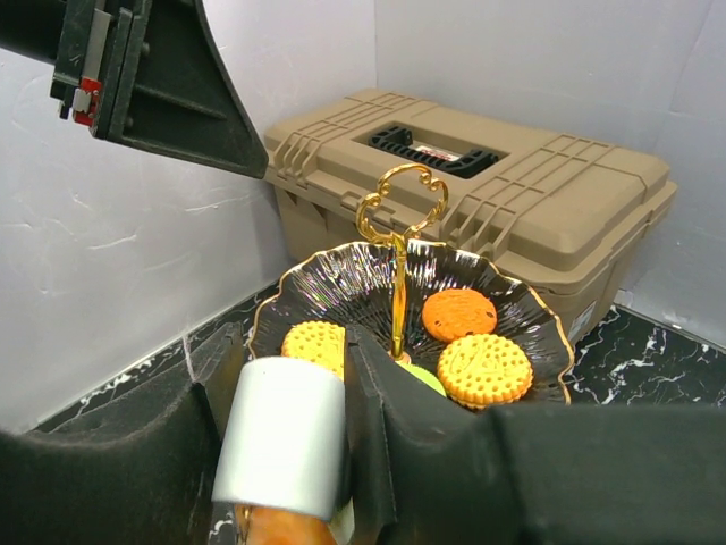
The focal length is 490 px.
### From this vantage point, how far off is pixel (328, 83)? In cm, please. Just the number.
72.7

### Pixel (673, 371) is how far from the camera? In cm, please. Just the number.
57.8

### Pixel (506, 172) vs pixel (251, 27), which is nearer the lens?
pixel (506, 172)

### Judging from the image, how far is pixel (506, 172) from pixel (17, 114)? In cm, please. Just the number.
48.7

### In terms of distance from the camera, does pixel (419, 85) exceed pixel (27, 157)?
Yes

